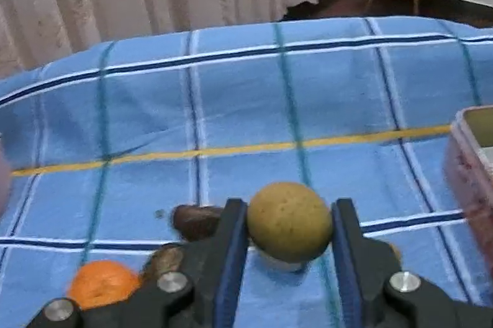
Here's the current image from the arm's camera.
The physical width of the small yellow-green fruit @ (291, 227) comes out to 27mm.
